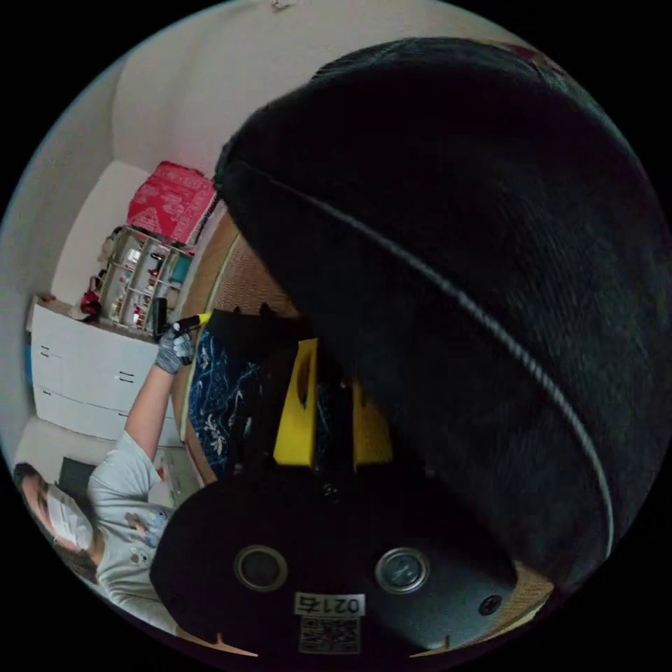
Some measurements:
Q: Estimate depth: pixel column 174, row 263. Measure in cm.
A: 212.5 centimeters.
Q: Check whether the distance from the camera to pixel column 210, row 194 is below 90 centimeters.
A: No.
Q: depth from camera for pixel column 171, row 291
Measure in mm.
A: 2208 millimeters.
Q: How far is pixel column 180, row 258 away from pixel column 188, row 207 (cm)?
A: 76.0 centimeters.
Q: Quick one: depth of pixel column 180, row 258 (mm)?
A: 2160 millimeters.
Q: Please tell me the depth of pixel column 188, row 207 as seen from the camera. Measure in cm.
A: 173.6 centimeters.
